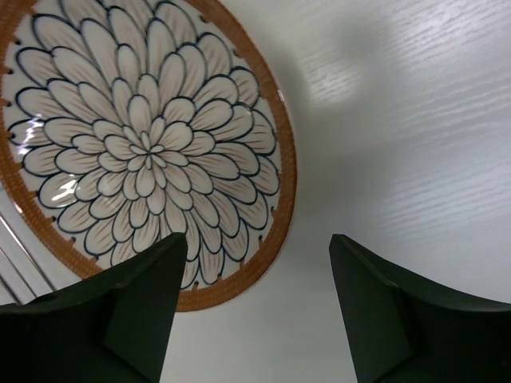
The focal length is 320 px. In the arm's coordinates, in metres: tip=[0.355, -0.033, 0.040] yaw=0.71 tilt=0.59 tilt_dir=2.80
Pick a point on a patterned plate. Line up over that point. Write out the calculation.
Patterned plate: at (148, 131)
Where the gripper would land: (270, 219)
Error right in the picture ≈ -0.087 m
Error up in the picture ≈ 0.041 m
Picture right, in the arm's axes = (cos(yaw), sin(yaw)) = (cos(0.71), sin(0.71)) = (0.758, 0.652)
Picture up, in the arm's axes = (-sin(yaw), cos(yaw)) = (-0.652, 0.758)
Move = error right · picture right + error up · picture up = -0.087 · (0.758, 0.652) + 0.041 · (-0.652, 0.758) = (-0.093, -0.026) m
Goal = tip + move = (0.355, -0.033) + (-0.093, -0.026) = (0.262, -0.059) m
Distance to move = √((-0.093)² + (-0.026)²) = 0.097 m
Lined up before the move (within 0.02 m)? 0.097 ≥ 0.02, so no
